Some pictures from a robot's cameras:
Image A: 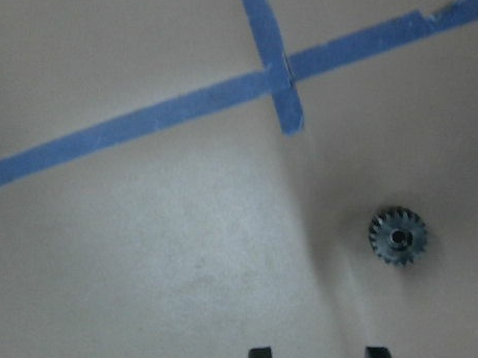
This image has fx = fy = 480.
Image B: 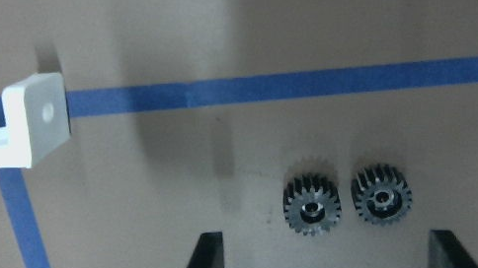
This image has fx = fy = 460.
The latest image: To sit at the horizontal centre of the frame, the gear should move left.
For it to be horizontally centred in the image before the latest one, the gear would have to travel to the left.
